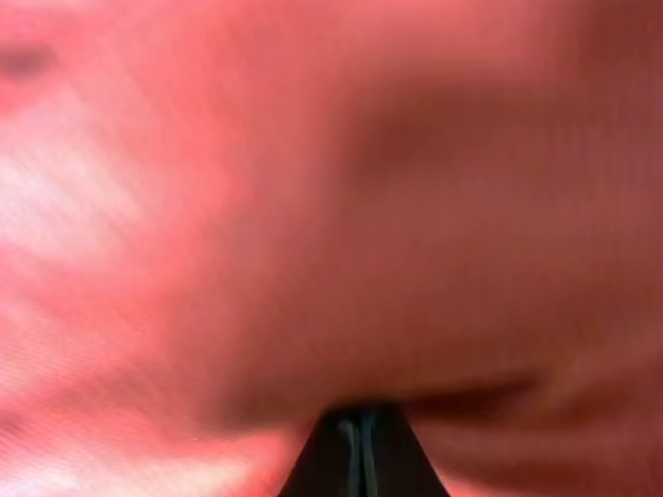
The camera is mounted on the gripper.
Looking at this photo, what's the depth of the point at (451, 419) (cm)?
11.0 cm
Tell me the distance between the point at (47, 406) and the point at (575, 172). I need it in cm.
12.6 cm
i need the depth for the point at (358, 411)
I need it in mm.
85 mm
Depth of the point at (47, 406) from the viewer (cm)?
12.9 cm
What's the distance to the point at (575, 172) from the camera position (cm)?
10.0 cm
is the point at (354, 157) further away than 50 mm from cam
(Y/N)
Y
